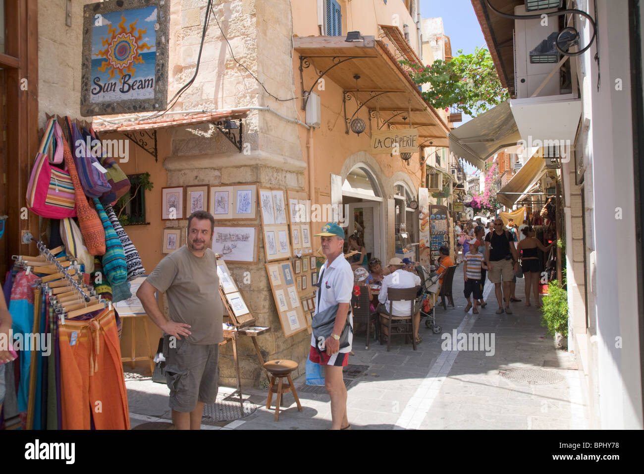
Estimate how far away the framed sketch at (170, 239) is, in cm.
678.1
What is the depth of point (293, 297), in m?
6.727
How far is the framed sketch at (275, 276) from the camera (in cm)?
636.7
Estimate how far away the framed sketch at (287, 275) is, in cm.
669.1
